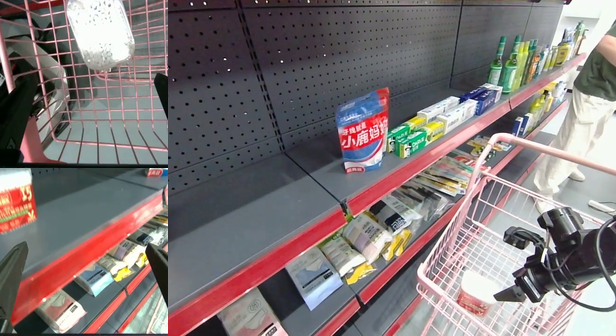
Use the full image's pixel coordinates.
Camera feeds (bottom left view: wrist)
Tell me the distance from the viewpoint to pixel (163, 213). (Unit: mm) Number only.
1065

Is the matching red-labelled tub at pixel (2, 198) located more distant from the camera compared to pixel (164, 291)? (yes/no)
yes

What is the distance between the camera and pixel (155, 240) (mm)? Number only.
776

